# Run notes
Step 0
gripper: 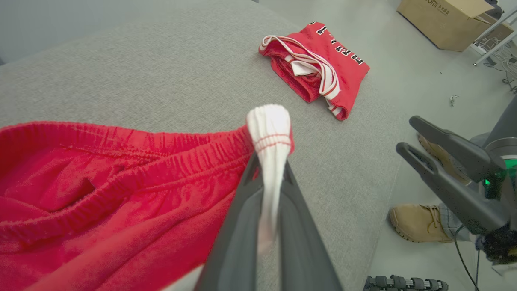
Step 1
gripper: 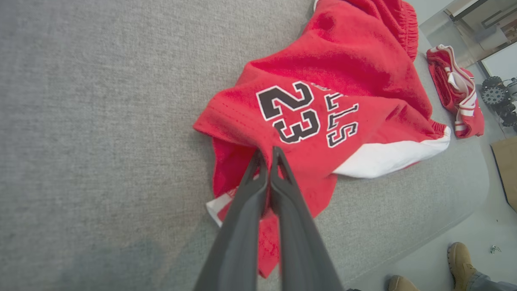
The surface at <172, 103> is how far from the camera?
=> 0.12m
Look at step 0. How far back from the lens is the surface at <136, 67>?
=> 0.26m
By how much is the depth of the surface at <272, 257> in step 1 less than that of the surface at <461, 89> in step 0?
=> 1.17m
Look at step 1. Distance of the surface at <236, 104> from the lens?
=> 0.11m
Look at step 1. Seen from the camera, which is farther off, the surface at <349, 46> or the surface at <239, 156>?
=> the surface at <349, 46>
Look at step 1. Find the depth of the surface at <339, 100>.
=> 0.13m
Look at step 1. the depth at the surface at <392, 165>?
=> 0.18m
